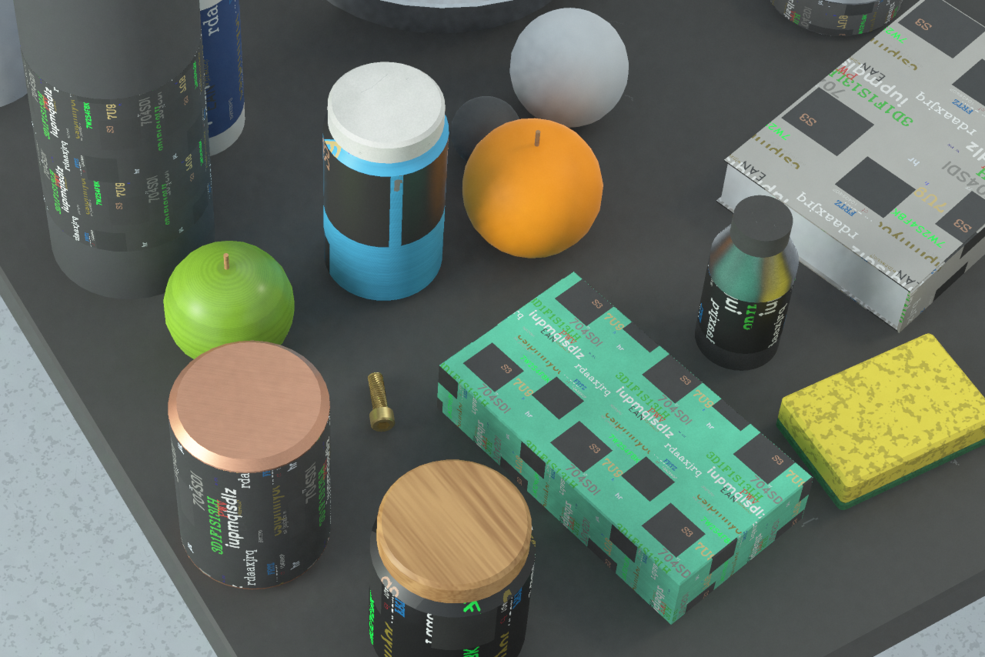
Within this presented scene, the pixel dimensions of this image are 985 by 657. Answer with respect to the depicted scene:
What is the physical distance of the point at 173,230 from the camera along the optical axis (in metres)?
1.209

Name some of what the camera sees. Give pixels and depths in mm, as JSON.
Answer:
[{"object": "ball", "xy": [569, 67], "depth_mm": 1280}]

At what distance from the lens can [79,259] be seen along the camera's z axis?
1.224 meters

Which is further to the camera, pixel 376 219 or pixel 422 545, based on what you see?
pixel 376 219

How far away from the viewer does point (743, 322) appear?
3.934ft

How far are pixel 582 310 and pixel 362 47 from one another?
0.828 ft

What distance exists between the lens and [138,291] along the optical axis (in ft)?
4.055

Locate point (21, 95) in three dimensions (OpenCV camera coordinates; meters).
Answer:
(-0.266, -0.132, 1.323)

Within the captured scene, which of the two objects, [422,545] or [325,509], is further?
[325,509]

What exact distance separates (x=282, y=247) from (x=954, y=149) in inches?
14.69

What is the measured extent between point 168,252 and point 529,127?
0.659ft

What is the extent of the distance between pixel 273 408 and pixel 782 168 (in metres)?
0.352

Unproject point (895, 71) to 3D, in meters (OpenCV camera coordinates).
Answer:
(0.228, -0.145, 1.322)

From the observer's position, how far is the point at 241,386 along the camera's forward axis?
1074 millimetres

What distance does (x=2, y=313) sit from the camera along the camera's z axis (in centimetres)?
239.0

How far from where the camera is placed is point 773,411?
1.217m

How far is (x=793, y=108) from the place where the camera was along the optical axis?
130.0 cm

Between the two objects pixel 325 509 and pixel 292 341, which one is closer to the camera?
pixel 325 509
